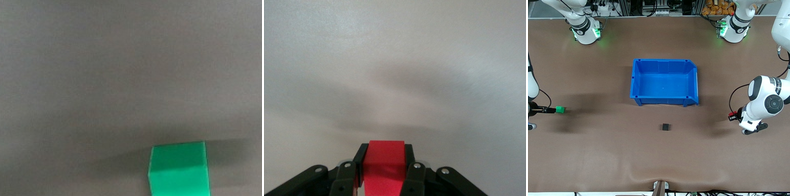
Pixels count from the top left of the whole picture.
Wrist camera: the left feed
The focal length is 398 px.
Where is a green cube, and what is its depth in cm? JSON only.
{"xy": [179, 181], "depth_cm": 23.7}
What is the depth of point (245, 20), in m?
0.235
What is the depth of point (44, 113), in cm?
25.7
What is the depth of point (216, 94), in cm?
25.3
